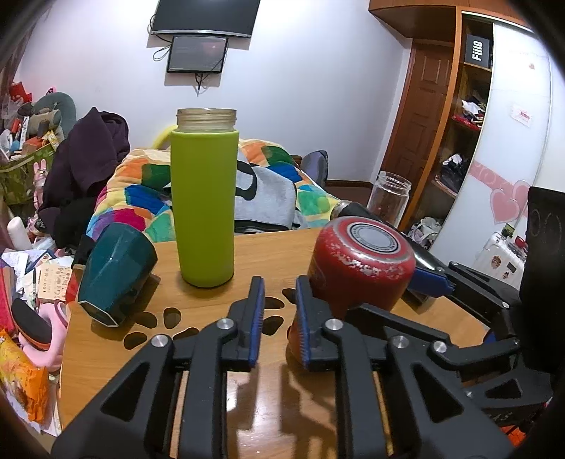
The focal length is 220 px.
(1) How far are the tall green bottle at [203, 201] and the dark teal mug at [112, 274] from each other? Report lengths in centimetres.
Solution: 10.7 cm
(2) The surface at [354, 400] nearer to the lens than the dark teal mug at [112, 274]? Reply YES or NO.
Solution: YES
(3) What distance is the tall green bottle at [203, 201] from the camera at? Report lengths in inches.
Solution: 7.0 in
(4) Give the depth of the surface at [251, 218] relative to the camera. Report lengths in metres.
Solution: 0.431 m
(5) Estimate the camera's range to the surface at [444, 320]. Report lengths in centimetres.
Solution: 21.9 cm
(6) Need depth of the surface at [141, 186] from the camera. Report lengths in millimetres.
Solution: 564 mm
